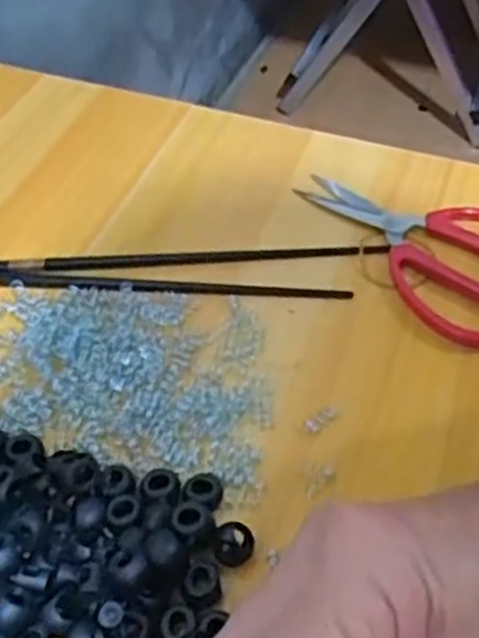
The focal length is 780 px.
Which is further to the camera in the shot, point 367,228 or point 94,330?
point 367,228

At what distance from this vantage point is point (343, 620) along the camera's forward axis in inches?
8.52

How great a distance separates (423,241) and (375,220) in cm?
3.2

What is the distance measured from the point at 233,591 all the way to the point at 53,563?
2.95 inches

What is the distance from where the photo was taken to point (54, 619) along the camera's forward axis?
314mm

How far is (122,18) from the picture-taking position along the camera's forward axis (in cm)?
104.1

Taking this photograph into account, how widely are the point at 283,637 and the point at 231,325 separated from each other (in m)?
0.22

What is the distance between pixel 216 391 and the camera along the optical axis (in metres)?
0.40

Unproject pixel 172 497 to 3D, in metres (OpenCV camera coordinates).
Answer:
(-0.029, 0.078, 0.355)

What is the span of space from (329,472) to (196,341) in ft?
0.34

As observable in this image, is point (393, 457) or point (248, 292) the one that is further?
point (248, 292)

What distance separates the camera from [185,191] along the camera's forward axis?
0.50 m

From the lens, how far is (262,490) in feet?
1.19

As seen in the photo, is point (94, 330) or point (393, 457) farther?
point (94, 330)

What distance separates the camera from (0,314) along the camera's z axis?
43.6cm

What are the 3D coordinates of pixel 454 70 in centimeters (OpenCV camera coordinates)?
(36.3, -42.2, 126.4)

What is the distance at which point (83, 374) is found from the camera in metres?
0.40

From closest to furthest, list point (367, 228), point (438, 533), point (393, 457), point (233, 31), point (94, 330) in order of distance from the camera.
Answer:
point (438, 533) < point (393, 457) < point (94, 330) < point (367, 228) < point (233, 31)

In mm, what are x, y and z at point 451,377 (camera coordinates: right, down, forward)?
(111, 30, 401)

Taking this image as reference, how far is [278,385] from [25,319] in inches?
5.58

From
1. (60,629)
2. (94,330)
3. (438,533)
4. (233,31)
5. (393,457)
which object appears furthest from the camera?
(233,31)

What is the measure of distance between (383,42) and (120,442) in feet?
4.17

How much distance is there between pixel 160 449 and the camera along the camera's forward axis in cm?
37.8
